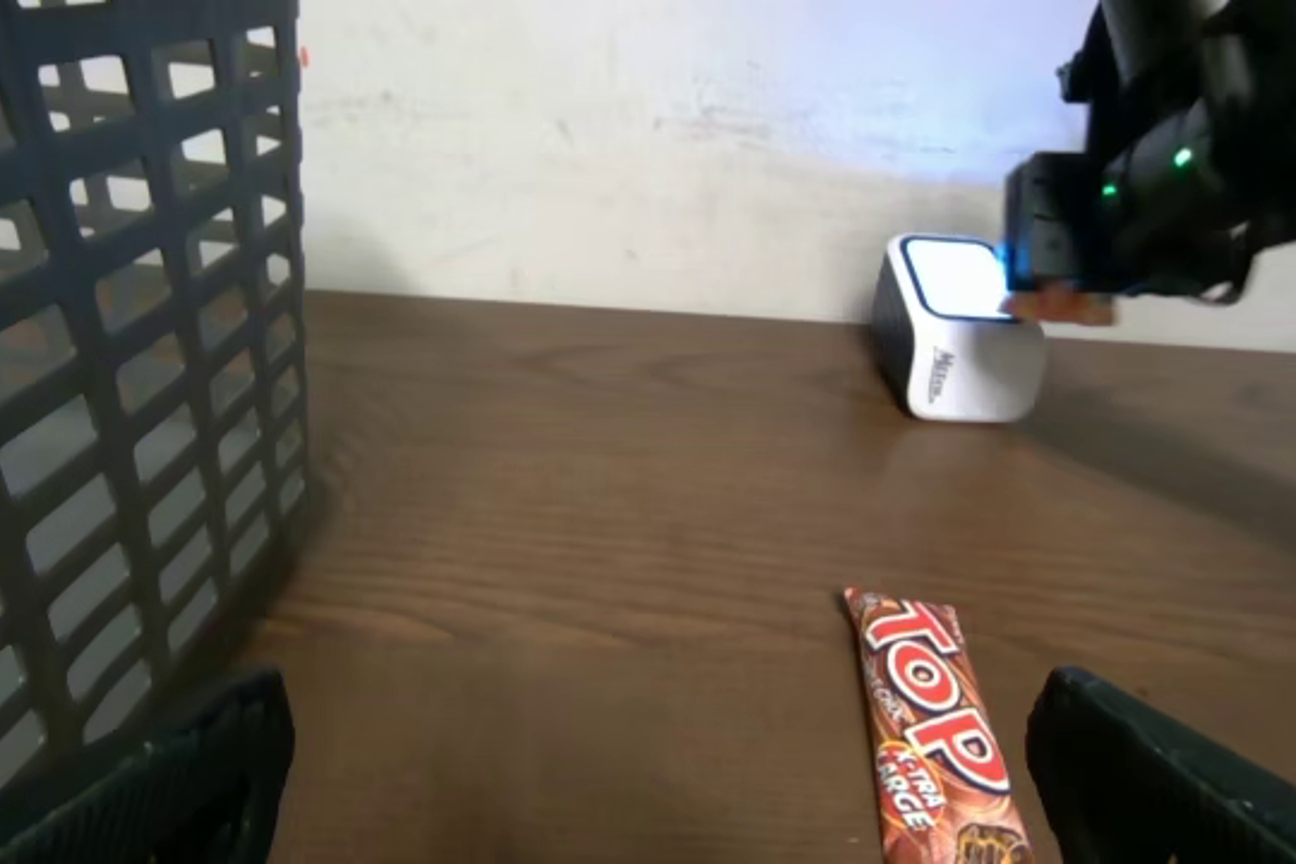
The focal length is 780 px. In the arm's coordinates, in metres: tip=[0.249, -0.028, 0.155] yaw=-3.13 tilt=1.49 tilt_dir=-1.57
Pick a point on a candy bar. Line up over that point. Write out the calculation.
Candy bar: at (951, 824)
Spot straight below the gripper: below the image
Gap right in the image: about 0.110 m
Gap up in the image: about 0.086 m
Image right, in the arm's axes = (cos(yaw), sin(yaw)) = (cos(-3.13), sin(-3.13)) = (-1.000, -0.012)
Image up, in the arm's axes = (-sin(yaw), cos(yaw)) = (0.012, -1.000)
Move = gap right * image right + gap up * image up = 0.110 * (-1.000, -0.012) + 0.086 * (0.012, -1.000) = (-0.109, -0.087) m
New position = tip + move = (0.249, -0.028) + (-0.109, -0.087) = (0.140, -0.115) m
Distance to move = sqrt((-0.109)^2 + (-0.087)^2) = 0.139 m
Lined up already (within 0.02 m)? 0.139 >= 0.02, so no
